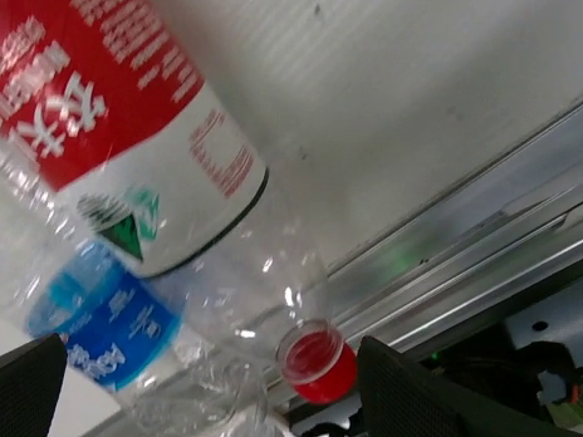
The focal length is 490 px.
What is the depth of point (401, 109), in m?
0.178
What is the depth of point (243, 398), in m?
0.246
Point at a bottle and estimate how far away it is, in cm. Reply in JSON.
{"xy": [72, 68], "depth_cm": 12.8}
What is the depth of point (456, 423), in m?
0.084
